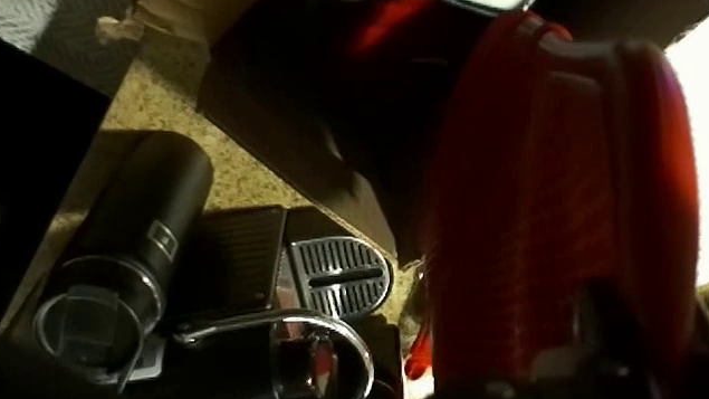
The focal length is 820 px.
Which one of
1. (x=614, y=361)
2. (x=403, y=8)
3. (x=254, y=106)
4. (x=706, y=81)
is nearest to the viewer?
(x=614, y=361)

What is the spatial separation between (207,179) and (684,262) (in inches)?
25.06

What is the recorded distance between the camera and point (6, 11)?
89.1cm

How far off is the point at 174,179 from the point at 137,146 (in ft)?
0.216

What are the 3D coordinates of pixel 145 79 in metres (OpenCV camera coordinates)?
(-0.169, -0.098, 0.727)

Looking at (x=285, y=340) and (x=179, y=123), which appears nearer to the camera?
(x=285, y=340)

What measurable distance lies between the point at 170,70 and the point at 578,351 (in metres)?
0.628

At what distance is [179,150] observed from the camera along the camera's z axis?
0.730m

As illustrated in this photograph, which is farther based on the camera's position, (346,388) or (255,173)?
(255,173)

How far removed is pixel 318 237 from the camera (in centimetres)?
74.0

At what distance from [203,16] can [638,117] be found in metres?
0.385

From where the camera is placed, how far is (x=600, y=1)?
1.847ft

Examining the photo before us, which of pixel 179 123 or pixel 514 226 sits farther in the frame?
pixel 179 123

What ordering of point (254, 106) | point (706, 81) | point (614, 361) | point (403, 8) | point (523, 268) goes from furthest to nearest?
1. point (706, 81)
2. point (403, 8)
3. point (254, 106)
4. point (523, 268)
5. point (614, 361)

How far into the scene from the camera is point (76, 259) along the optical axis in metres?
0.556

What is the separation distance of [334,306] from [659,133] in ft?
2.083

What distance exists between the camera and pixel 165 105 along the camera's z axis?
0.735 m

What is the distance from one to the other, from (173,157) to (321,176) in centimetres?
24.7

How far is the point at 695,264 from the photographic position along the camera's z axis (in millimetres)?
136

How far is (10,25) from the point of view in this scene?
0.898 m

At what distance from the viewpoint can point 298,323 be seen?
63.6 cm

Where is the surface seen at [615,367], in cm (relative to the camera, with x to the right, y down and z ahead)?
(4.0, 2.6, 12.2)

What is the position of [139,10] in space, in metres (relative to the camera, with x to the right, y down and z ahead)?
(-0.108, -0.096, 0.454)
